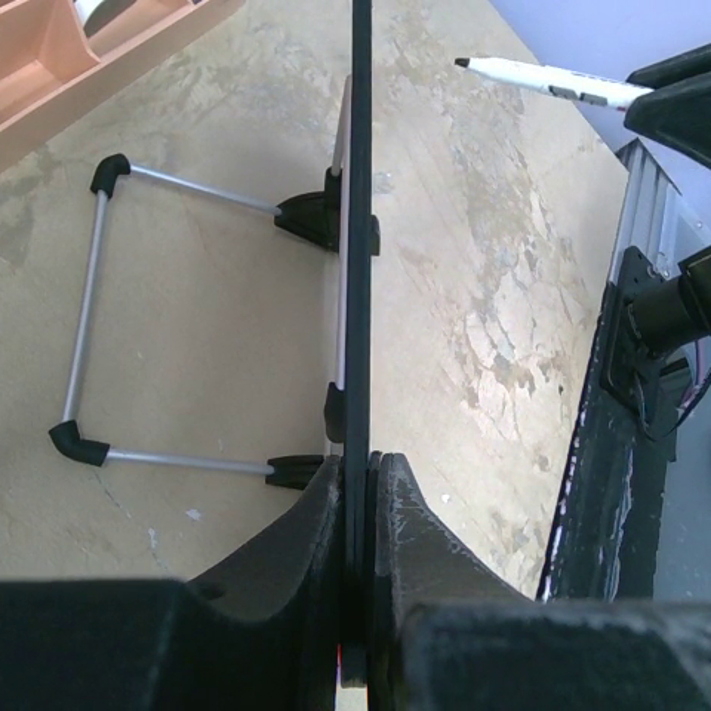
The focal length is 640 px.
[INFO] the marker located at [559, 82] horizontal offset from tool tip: 6.5 centimeters to the right
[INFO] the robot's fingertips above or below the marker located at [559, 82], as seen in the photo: below
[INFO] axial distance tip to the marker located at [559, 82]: 15.5 centimeters
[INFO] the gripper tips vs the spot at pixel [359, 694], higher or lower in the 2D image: higher
